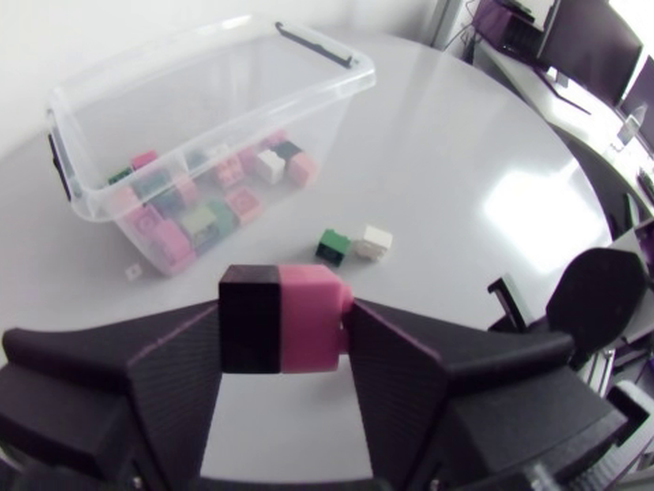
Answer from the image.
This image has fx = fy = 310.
- How far away does the spot at pixel 327,199 sit from the point where this was shot?
- 15.4 in.
- Depth estimate for the spot at pixel 459,78, please.
- 27.1 in.
- How much distance separates the camera from the spot at pixel 252,41?
- 12.4 in.
- Report the point-to-point distance between the spot at pixel 459,78 and the spot at pixel 252,41.
- 24.4 in.
- Which of these is closer to the viewer: the spot at pixel 418,229 or the spot at pixel 353,405?
- The spot at pixel 353,405.
- From where the camera is, is the spot at pixel 161,26 the more distant one compared to the spot at pixel 462,367? Yes or no?
- Yes.
